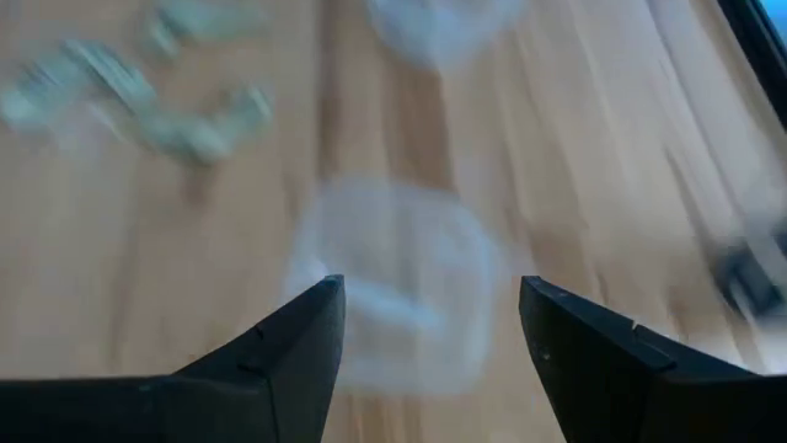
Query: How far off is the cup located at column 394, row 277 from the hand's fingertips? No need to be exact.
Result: 0.12 meters
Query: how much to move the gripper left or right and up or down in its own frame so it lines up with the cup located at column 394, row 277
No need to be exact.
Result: left: 0.01 meters, down: 0.05 meters
